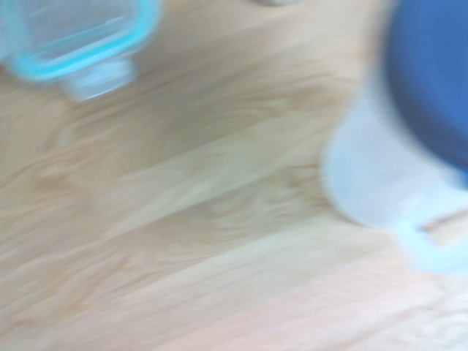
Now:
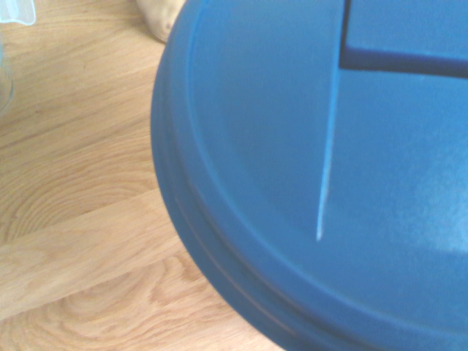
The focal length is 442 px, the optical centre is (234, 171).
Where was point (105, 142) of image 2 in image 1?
[220, 88]
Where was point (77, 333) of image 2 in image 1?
[215, 224]
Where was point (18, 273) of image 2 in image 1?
[168, 183]
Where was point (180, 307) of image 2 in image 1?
[288, 208]
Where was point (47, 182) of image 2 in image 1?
[180, 118]
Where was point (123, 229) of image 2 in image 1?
[240, 152]
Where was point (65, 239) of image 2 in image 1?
[199, 159]
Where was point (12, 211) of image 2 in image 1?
[157, 139]
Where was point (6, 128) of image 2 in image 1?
[144, 76]
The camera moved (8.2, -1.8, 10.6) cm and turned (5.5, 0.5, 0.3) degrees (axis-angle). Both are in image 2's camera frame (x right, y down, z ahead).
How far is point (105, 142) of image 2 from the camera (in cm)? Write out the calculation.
Same point in image 1: (220, 88)
Lens distortion: small
Without the rotation = (220, 88) rotated by (-5.5, -0.5, -0.3) degrees = (216, 131)
Disparity in x = 216 - 105 = 111 px
Pixels from centre = 216 - 234 = -18 px
Depth = (focal length * move right - pixels from centre * move ahead) / disparity = (442 * 8.2 - (-18) * 10.6) / 111 = (3624.4 - (-190.8)) / 111 = 3815.2 / 111 = 34.4 cm
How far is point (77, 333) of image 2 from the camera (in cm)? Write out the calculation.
Same point in image 1: (215, 224)
Lens distortion: small
Without the rotation = (215, 224) rotated by (-5.5, -0.5, -0.3) degrees = (211, 268)
Disparity in x = 211 - 77 = 134 px
Pixels from centre = 211 - 234 = -23 px
Depth = (focal length * move right - pixels from centre * move ahead) / disparity = (442 * 8.2 - (-23) * 10.6) / 134 = (3624.4 - (-243.8)) / 134 = 3868.2 / 134 = 28.9 cm
